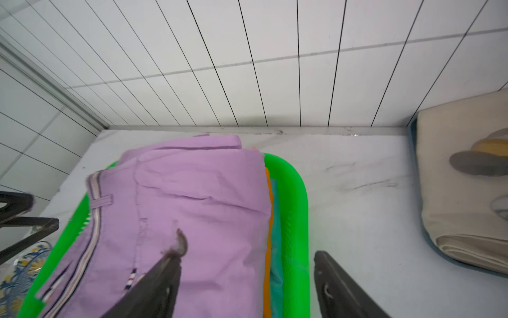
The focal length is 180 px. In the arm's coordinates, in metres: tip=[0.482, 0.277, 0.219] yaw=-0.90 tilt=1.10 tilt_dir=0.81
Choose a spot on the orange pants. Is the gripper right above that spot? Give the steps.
Orange pants: at (267, 247)
Spot straight below the gripper: (282, 280)
Error right in the picture ~ -0.009 m
Error up in the picture ~ 0.027 m
Picture right, in the arm's axes = (cos(yaw), sin(yaw)) = (cos(-0.90), sin(-0.90)) = (0.622, -0.783)
Picture up, in the arm's axes = (-sin(yaw), cos(yaw)) = (0.783, 0.622)
Move = error right * picture right + error up * picture up = -0.009 * (0.622, -0.783) + 0.027 * (0.783, 0.622) = (0.016, 0.024) m
Target = tip + move = (0.482, 0.277) + (0.016, 0.024) = (0.498, 0.301) m
Length of the move = sqrt(0.016**2 + 0.024**2) = 0.029 m
Lined up (within 0.02 m)? 0.029 >= 0.02, so no
